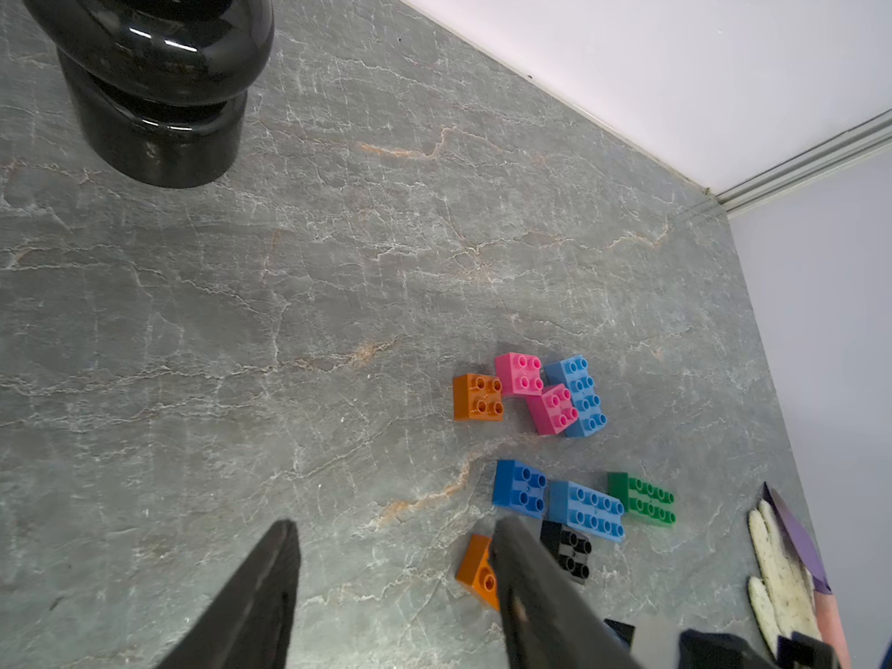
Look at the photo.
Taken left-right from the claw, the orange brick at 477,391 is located 0.067 m to the right.
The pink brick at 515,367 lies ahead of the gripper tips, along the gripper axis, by 0.204 m.
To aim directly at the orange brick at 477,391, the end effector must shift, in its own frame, down.
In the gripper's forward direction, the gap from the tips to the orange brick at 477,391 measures 0.175 m.
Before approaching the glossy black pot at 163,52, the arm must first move 0.098 m to the left and 0.111 m up.
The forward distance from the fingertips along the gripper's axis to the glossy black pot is 0.136 m.
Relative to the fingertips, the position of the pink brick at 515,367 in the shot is higher.
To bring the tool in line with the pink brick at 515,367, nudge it right.
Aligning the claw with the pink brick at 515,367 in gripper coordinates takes 0.104 m to the right and 0.085 m down.
